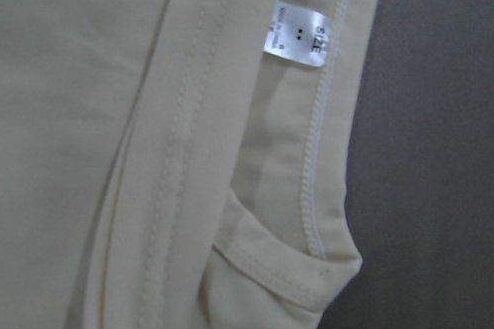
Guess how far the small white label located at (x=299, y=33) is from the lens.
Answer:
17.0 centimetres
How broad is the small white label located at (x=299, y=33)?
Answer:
2.3 centimetres
